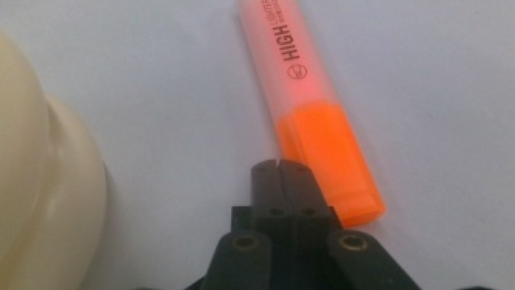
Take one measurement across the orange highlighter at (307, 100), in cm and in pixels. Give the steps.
True size ≈ 2.5 cm
Opposite edges: (272, 116), (333, 90)
Apparent size = √((333 − 272)² + (116 − 90)²) = 66 px
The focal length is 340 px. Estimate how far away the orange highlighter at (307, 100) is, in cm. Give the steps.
Distance = focal length × true size / apparent size = 340 × 2.5 / 66 = 12.9 cm
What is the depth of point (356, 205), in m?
0.098
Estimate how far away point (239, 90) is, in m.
0.138
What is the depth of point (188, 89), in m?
0.141
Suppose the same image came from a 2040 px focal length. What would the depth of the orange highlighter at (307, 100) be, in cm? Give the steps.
Distance = focal length × true size / apparent size = 2040 × 2.5 / 66 = 77.3 cm
